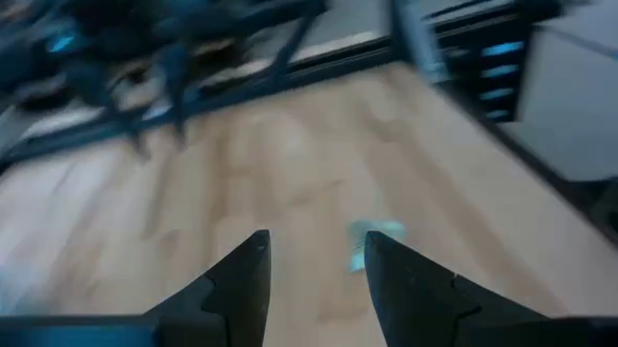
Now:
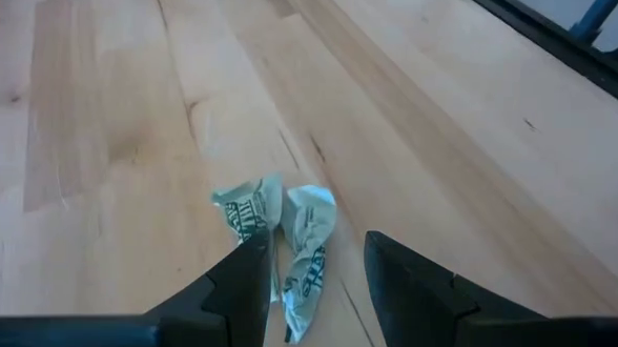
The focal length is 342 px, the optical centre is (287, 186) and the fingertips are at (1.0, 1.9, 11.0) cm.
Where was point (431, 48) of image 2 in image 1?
[465, 162]
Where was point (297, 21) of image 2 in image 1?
[394, 145]
